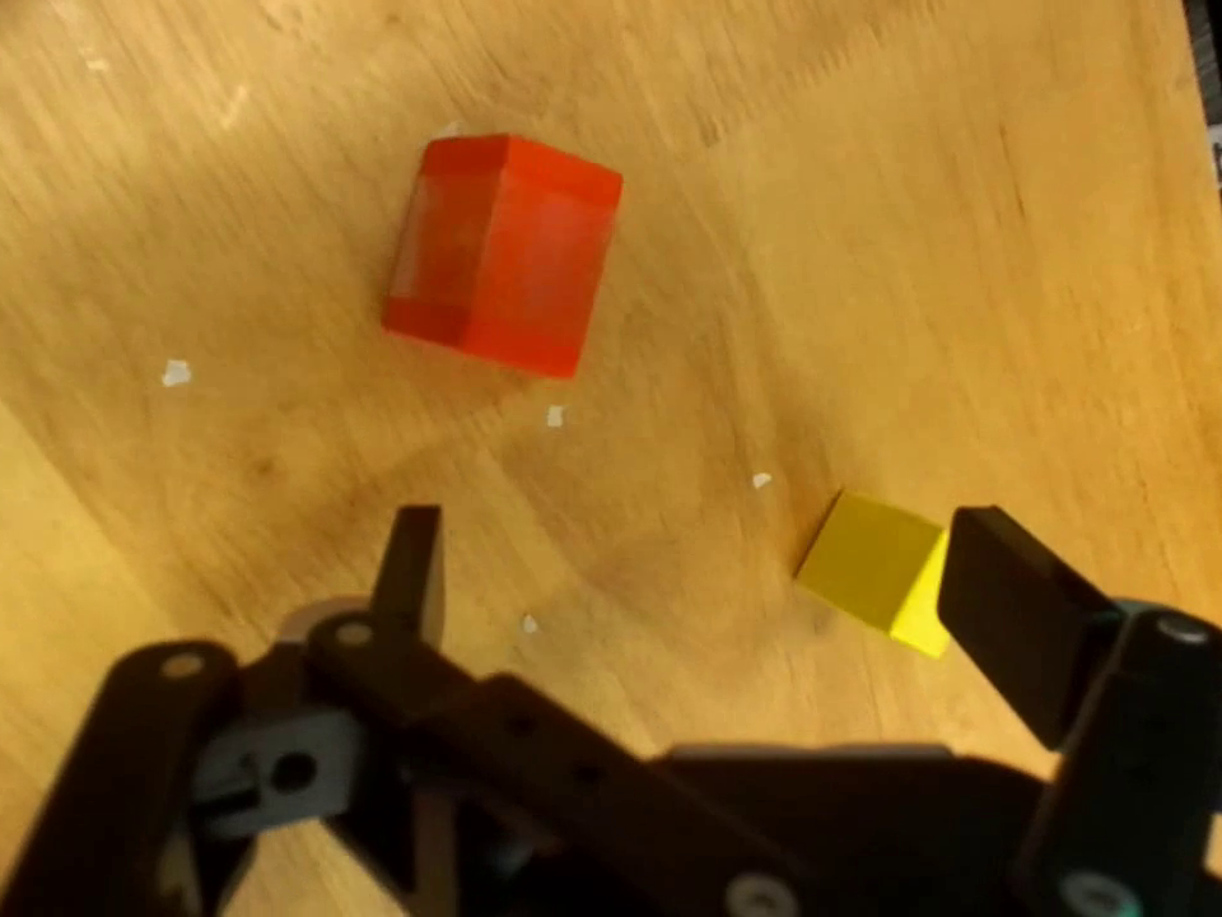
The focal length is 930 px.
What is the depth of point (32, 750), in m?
0.191
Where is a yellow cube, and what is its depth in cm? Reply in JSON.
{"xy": [870, 559], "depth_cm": 23.2}
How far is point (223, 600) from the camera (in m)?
0.198
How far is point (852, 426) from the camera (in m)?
0.243
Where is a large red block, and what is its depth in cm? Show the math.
Pixel: (513, 260)
Edge pixels: (476, 355), (530, 140)
Span in the image = sqrt((530 - 476)**2 + (355 - 140)**2) = 222 px
True span ~ 3.9 cm
Depth = focal length * true span / span in the image = 930 * 3.9 / 222 = 16.3 cm
